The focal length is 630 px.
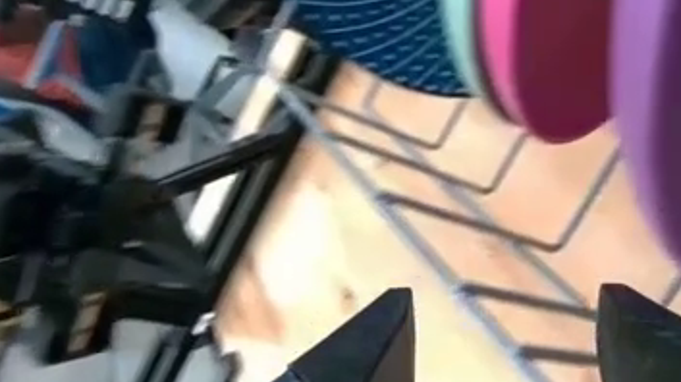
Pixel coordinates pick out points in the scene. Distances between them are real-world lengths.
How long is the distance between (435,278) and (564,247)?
0.12 metres

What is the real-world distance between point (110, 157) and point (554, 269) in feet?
0.92

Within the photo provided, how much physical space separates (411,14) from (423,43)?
1.4 cm

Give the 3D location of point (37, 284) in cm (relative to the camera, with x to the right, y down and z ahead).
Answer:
(-17.6, 5.6, 40.7)

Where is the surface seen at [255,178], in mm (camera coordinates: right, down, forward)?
(-89, -13, 713)

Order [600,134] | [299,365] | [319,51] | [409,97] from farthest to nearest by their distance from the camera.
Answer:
1. [319,51]
2. [409,97]
3. [600,134]
4. [299,365]

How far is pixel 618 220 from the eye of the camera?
32.8cm

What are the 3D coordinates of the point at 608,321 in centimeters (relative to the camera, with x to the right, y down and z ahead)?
(4.2, 2.0, 9.3)

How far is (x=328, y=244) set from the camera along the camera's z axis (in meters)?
0.59

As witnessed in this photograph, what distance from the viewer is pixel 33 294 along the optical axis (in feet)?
1.33

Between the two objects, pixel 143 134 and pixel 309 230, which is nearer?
pixel 143 134

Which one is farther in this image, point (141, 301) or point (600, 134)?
point (141, 301)

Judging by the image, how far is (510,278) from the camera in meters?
0.38

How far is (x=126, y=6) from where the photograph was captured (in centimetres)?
217.5

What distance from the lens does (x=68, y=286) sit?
0.42 m

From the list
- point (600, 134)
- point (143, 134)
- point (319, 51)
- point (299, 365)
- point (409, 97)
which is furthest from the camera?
point (319, 51)

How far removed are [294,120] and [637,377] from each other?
617 millimetres

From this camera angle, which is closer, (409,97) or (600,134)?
(600,134)

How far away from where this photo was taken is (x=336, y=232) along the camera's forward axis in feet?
1.91

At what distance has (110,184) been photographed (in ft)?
1.35

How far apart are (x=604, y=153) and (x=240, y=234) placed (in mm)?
472

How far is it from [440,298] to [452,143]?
4.67 inches

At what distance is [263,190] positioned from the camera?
71.3cm
